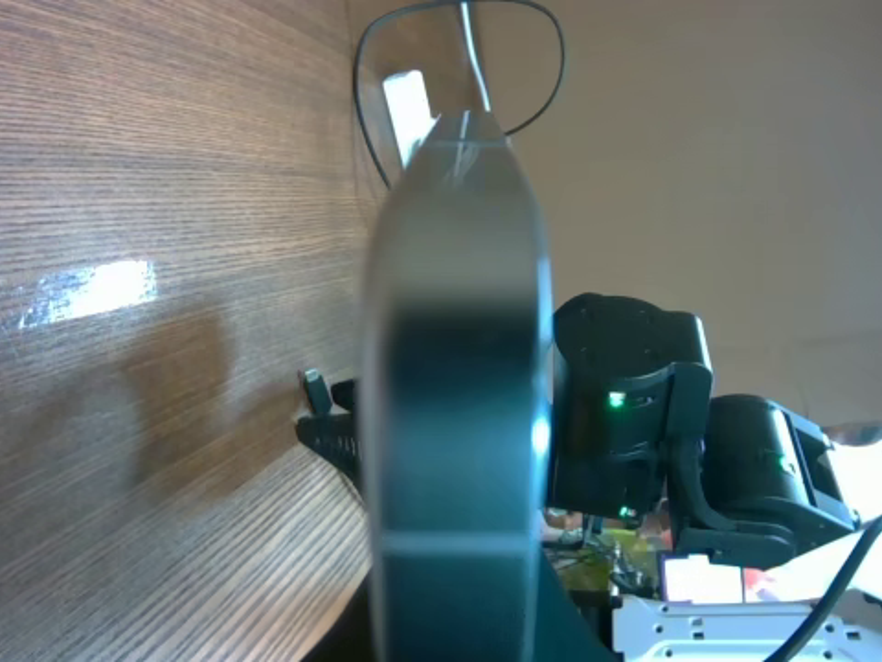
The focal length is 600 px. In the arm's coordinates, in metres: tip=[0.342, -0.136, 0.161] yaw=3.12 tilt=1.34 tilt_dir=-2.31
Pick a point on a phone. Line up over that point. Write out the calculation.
Phone: at (454, 368)
Spot straight below the gripper: left of the picture
Error right in the picture ≈ -0.049 m, ignoring height (the point only appears right of the landing spot because of the viewpoint)
Error up in the picture ≈ 0.013 m
Picture right, in the arm's axes = (cos(yaw), sin(yaw)) = (cos(3.12), sin(3.12)) = (-1.000, 0.022)
Picture up, in the arm's axes = (-sin(yaw), cos(yaw)) = (-0.022, -1.000)
Move = error right × picture right + error up × picture up = -0.049 × (-1.000, 0.022) + 0.013 × (-0.022, -1.000) = (0.049, -0.014) m
New position = tip + move = (0.342, -0.136) + (0.049, -0.014) = (0.391, -0.150) m
Distance to move = √(0.049² + (-0.014)²) = 0.051 m
Lined up before the move (within 0.02 m)? 0.051 ≥ 0.02, so no
